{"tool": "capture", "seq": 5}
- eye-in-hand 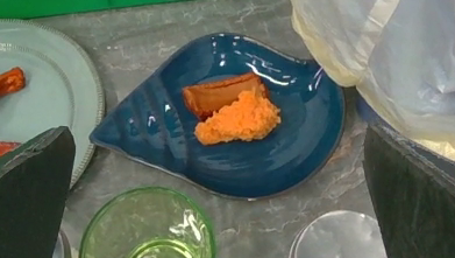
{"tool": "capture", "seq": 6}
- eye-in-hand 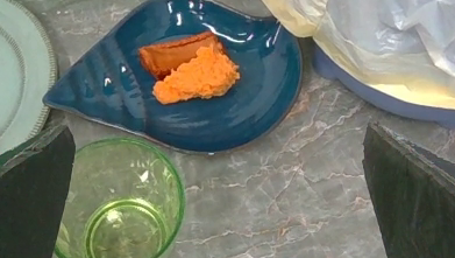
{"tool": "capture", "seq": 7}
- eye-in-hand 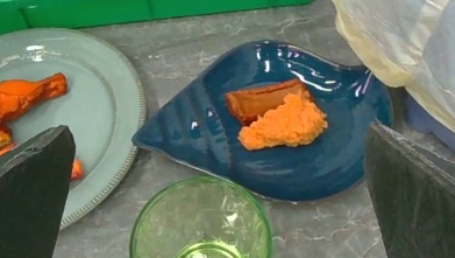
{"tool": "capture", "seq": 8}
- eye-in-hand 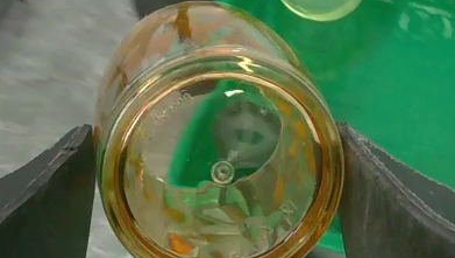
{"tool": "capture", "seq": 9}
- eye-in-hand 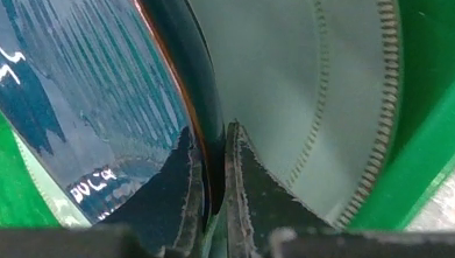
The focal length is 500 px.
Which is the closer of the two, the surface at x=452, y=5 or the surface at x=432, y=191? surface at x=432, y=191
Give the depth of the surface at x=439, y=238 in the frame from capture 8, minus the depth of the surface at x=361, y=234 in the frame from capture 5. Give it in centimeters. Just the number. -18.5
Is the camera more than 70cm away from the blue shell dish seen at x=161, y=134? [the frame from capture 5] no
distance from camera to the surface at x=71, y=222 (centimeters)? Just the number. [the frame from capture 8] 11.2
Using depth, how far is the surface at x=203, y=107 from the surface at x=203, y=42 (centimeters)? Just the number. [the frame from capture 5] 6.4
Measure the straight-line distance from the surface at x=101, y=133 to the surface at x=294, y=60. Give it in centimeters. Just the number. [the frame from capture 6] 17.3
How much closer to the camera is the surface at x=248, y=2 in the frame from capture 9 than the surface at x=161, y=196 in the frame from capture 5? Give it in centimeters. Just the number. 14.7
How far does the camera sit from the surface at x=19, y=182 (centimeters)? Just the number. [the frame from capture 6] 11.2
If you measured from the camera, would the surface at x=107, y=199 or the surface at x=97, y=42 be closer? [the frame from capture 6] surface at x=107, y=199
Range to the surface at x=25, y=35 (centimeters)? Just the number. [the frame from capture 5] 47.7
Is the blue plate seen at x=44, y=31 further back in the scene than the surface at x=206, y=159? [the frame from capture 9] yes
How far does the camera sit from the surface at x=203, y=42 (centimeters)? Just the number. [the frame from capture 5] 45.5
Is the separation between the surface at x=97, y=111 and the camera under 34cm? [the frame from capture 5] no
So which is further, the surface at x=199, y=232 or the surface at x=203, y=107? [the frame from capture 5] surface at x=203, y=107
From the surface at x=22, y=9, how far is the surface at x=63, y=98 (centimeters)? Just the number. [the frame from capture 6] 10.8
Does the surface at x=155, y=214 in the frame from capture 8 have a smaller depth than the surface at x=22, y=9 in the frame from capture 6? yes
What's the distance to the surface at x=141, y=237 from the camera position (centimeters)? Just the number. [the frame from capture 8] 13.2
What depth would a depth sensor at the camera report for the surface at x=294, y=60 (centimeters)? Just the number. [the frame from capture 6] 42.6
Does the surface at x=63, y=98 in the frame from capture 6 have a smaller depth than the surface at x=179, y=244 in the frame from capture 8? no
